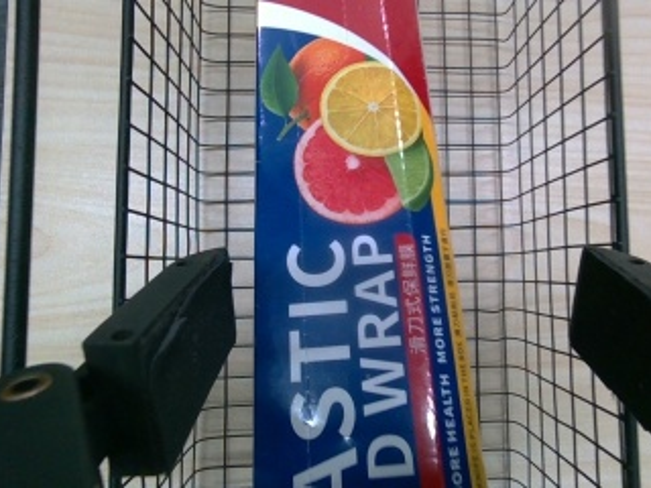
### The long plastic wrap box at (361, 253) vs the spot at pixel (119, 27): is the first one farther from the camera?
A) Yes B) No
B

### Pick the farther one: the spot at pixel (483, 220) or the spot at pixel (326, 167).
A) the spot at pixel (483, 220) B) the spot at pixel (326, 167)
A

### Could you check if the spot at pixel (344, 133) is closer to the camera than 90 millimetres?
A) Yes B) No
B

